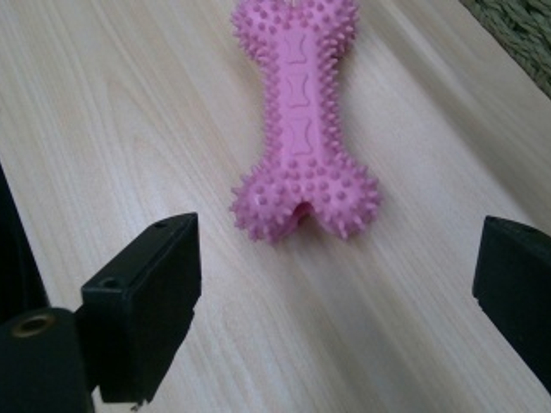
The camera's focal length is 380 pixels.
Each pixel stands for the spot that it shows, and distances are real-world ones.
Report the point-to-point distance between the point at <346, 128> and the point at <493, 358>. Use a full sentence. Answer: A straight line from the point at <346, 128> to the point at <493, 358> would be 4.5 inches long.
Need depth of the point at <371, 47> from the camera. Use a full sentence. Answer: Seen from the camera, the point at <371, 47> lies at a depth of 7.2 inches.
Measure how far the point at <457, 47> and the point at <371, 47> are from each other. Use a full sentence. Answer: Going straight from the point at <457, 47> to the point at <371, 47> covers 1.6 inches.
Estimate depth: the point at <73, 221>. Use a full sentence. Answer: Relative to the camera, the point at <73, 221> sits at a depth of 7.3 inches.
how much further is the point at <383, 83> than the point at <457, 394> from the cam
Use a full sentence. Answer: The depth of the point at <383, 83> exceeds that of the point at <457, 394> by 1.5 inches.
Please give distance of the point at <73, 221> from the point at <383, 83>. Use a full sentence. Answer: In the real scene, the point at <73, 221> and the point at <383, 83> are separated by 6.4 inches, point to point.
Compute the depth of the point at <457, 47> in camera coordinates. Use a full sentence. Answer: The z-distance from the camera to the point at <457, 47> is 6.8 inches.
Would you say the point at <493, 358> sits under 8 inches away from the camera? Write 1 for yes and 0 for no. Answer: 1
